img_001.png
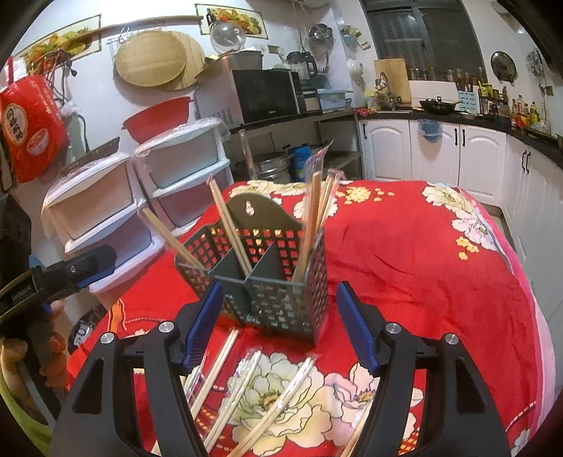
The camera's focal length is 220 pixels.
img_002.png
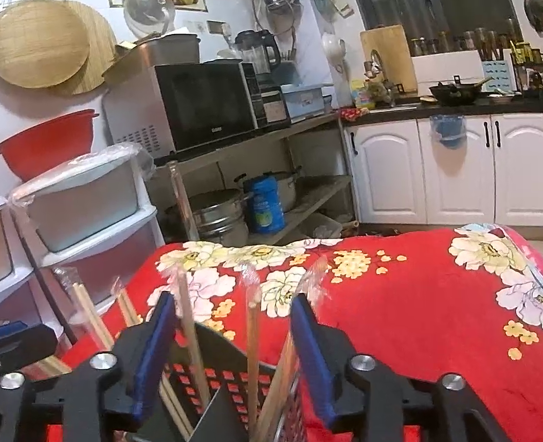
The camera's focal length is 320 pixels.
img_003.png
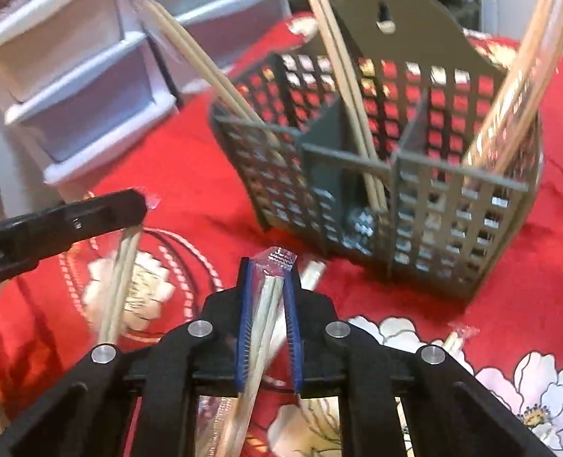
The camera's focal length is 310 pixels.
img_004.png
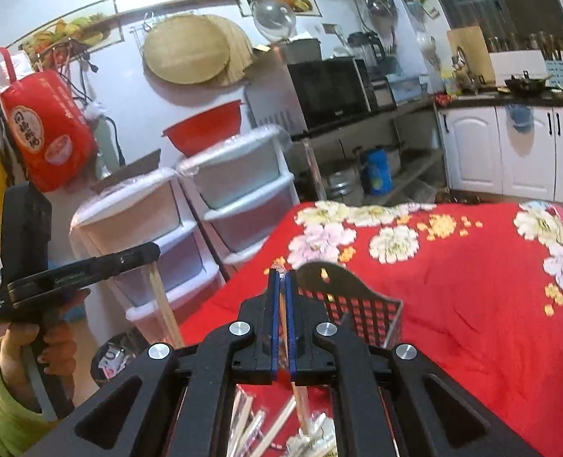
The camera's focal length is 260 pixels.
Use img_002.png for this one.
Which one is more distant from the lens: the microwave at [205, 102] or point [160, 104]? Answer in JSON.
{"estimate": "microwave at [205, 102]"}
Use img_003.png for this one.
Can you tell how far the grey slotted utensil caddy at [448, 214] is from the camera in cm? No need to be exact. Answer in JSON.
{"estimate_cm": 13}
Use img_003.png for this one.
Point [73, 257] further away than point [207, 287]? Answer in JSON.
{"estimate": true}
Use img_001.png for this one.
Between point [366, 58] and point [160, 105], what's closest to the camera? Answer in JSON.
{"estimate": "point [160, 105]"}
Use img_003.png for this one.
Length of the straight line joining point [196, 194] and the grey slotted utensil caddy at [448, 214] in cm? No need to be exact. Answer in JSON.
{"estimate_cm": 24}
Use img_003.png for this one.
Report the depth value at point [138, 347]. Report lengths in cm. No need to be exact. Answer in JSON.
{"estimate_cm": 21}
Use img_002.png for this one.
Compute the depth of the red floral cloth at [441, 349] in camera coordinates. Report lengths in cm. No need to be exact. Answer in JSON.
{"estimate_cm": 30}
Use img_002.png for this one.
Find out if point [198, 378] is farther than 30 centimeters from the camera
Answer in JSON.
{"estimate": false}
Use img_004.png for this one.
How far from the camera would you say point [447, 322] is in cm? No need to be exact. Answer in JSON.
{"estimate_cm": 29}
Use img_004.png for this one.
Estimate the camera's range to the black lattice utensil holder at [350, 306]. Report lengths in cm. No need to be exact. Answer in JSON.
{"estimate_cm": 28}
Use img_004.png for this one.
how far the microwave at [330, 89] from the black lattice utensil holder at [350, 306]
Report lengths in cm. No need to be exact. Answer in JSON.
{"estimate_cm": 87}
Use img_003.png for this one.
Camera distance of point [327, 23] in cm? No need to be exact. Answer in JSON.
{"estimate_cm": 15}
